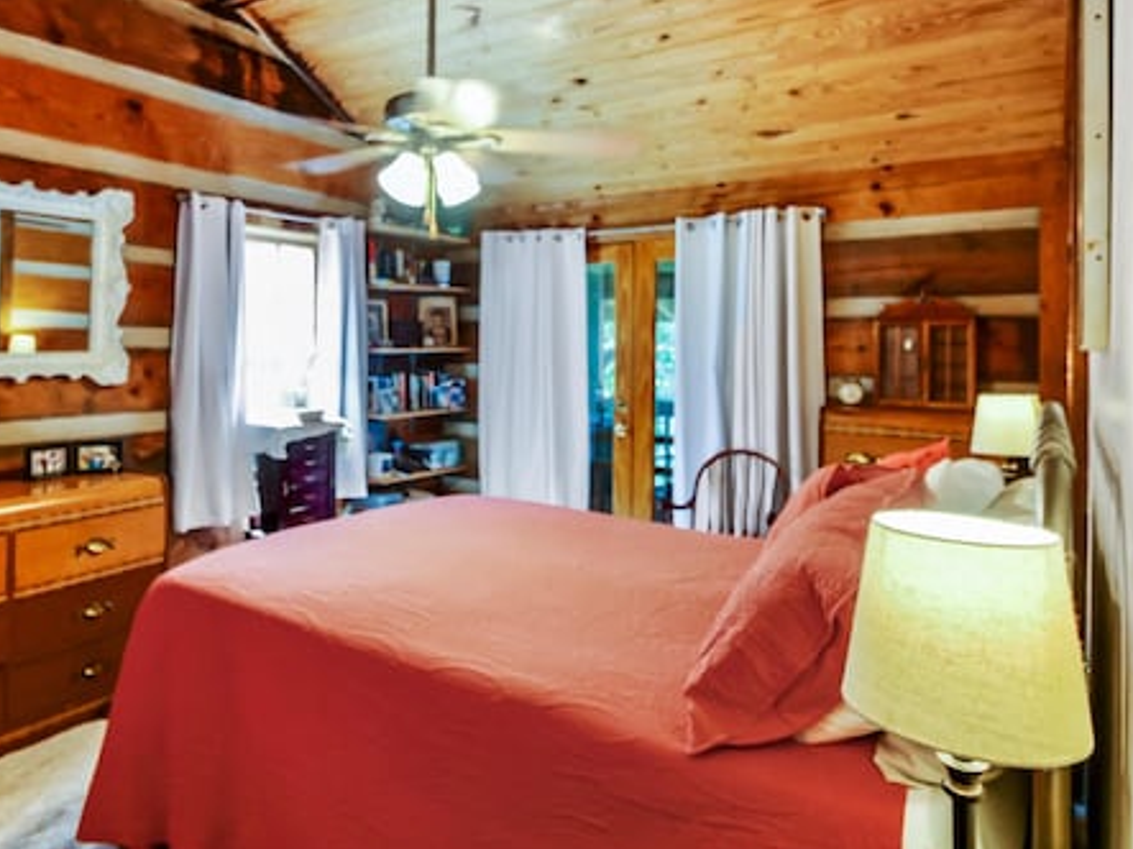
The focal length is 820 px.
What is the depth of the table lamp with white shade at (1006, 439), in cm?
269.3
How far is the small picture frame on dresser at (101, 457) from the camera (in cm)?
350.2
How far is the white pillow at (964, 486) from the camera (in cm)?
178.4
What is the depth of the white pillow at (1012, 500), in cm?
176.2
